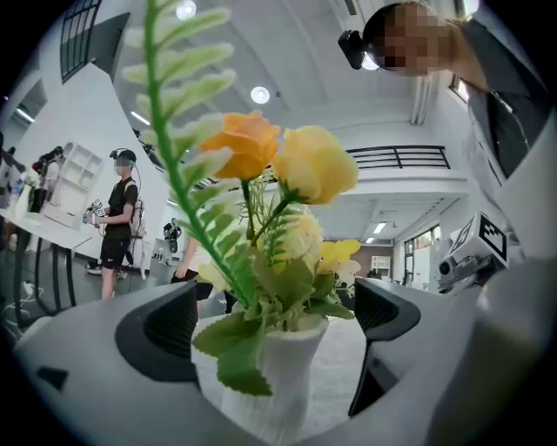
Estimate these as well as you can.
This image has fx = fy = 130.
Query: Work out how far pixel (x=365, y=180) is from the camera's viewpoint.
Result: Approximately 7.6 feet.
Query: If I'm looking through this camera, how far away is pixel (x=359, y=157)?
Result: Approximately 9.1 feet.
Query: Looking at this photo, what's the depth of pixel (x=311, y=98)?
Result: Approximately 12.0 feet.
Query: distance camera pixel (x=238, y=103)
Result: Approximately 13.3 feet.
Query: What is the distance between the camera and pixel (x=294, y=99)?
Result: Approximately 12.4 feet.
